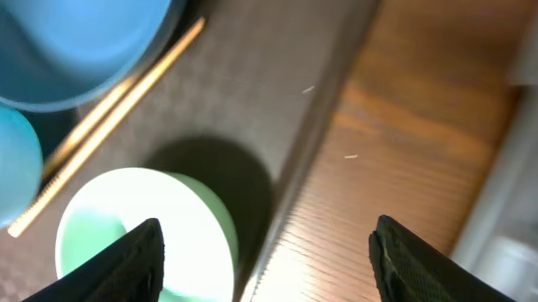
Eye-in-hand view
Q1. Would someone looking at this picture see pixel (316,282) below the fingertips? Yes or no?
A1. Yes.

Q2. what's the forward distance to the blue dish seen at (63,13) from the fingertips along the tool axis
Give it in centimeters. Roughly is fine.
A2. About 20cm.

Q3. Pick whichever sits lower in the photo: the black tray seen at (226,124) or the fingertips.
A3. In the photo, the fingertips appear lower than the black tray seen at (226,124).

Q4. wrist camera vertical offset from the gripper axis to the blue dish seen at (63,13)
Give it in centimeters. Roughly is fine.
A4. Nudge it 5cm up.

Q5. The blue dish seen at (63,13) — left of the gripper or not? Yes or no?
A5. Yes.

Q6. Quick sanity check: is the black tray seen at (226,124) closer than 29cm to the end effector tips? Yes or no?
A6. Yes.

